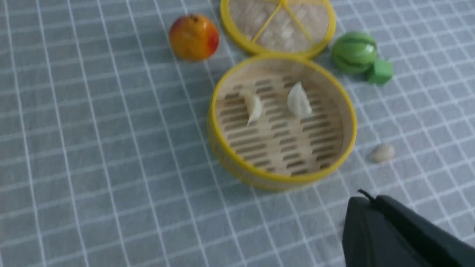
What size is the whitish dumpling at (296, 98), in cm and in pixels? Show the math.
Physical size ~ 5.0 cm
Edge pixels: (292, 88), (304, 117)
Size in the image = sqrt((304 - 292)**2 + (117 - 88)**2) = 31 px
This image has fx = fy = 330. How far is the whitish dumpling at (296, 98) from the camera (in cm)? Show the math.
Depth = focal length * physical size / size in the image = 330 * 5.0 / 31 = 53.2 cm
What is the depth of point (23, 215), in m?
0.431
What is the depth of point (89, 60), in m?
0.525
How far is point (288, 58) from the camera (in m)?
0.521
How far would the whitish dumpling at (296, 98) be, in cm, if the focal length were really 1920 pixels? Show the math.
Depth = focal length * physical size / size in the image = 1920 * 5.0 / 31 = 309.7 cm
